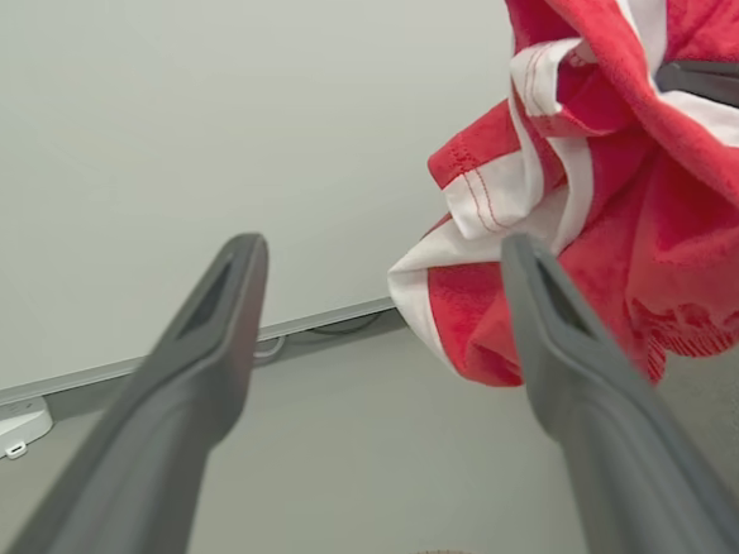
The depth at the spot at (414, 392) is 0.804 m.
The spot at (377, 185) and the spot at (610, 55) sit about 0.578 m from each other.
The 3D distance between the spot at (414, 392) and the spot at (335, 244) comes to 0.216 m.
The estimated distance from the spot at (142, 268) to the spot at (179, 244) is 0.045 m.
In this image, the depth of the spot at (23, 134) is roughly 0.548 m.
The distance between the lens and the spot at (610, 55) is 0.152 m.
